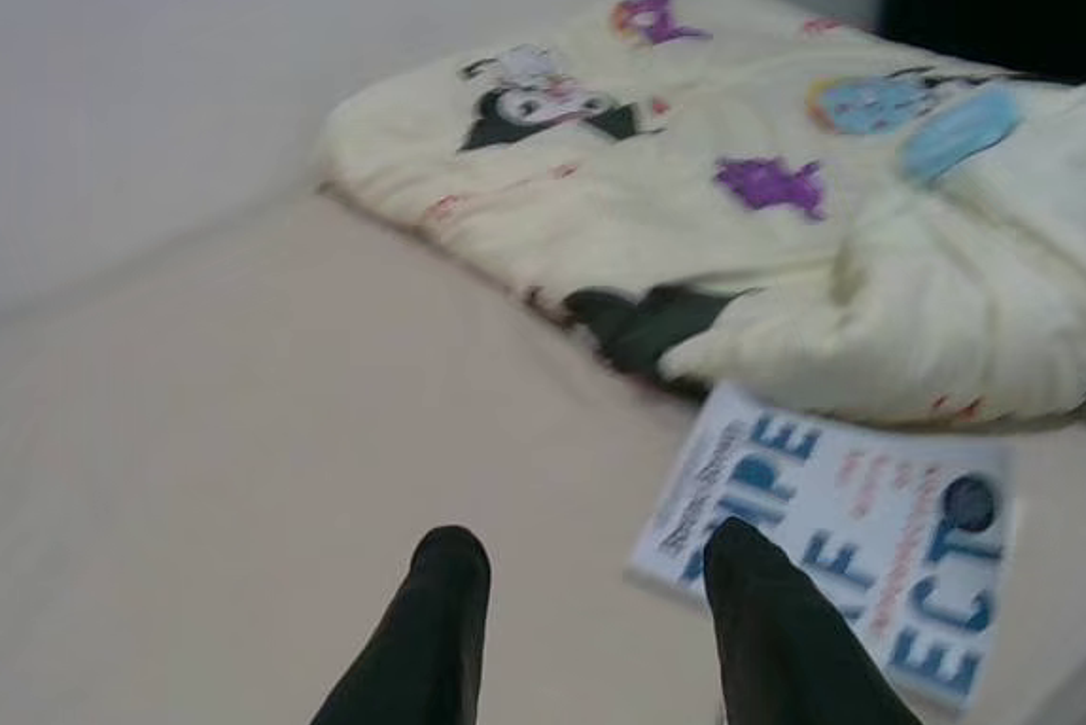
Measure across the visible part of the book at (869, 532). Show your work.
Actual size ≈ 18.8 cm
Edge pixels: (681, 452), (998, 587)
Apparent size = √((998 - 681)² + (587 - 452)²) = 345 px
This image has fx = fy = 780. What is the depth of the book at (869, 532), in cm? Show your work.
Distance from the camera = focal length · actual size / apparent size = 780 · 18.8 / 345 = 42.5 cm
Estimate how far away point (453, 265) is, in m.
0.72
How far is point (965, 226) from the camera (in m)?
0.49
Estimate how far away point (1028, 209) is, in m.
0.47
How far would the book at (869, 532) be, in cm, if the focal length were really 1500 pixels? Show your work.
Distance from the camera = focal length · actual size / apparent size = 1500 · 18.8 / 345 = 81.7 cm
